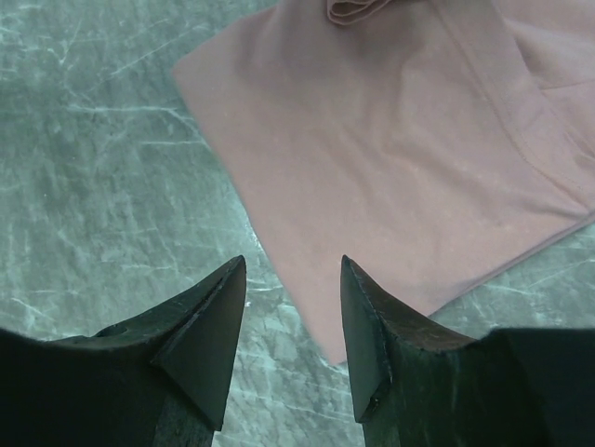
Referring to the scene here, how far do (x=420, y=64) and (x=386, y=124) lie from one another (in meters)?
0.044

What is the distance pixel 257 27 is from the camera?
29.2 centimetres

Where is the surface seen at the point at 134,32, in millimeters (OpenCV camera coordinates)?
(-151, -168, 321)

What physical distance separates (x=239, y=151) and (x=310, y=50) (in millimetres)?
94

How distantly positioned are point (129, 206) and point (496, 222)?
0.280 metres

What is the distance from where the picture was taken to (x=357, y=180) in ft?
0.867

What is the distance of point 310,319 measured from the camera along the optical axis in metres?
0.263

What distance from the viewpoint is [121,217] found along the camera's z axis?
30.8 centimetres

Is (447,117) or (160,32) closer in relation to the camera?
(447,117)

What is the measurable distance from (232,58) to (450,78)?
0.169 m

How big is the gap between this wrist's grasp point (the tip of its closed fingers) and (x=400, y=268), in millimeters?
125

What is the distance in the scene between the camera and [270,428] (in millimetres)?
264

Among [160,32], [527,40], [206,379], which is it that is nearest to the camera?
[206,379]

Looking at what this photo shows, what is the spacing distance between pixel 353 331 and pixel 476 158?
18.1 cm

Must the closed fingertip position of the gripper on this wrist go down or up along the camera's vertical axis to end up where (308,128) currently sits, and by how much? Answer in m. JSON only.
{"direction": "up", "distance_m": 0.088}

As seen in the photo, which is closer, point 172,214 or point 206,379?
point 206,379

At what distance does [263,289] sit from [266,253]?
0.087 ft

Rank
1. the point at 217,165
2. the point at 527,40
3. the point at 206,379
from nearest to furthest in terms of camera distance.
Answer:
the point at 206,379, the point at 527,40, the point at 217,165

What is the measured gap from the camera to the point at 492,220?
23.3 cm

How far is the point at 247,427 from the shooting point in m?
0.268

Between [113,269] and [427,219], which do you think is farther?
[113,269]

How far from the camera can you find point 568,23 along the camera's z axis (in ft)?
0.788

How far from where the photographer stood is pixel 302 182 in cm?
27.3

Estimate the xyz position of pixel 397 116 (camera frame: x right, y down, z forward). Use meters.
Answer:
(0.065, -0.073, 0.256)

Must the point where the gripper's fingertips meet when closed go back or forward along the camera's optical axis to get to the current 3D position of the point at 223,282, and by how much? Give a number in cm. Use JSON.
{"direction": "back", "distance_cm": 3.7}

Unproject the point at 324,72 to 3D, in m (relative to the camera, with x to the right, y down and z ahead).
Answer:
(0.015, -0.113, 0.275)

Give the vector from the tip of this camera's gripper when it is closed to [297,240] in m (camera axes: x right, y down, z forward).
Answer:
(0.000, -0.004, 0.121)
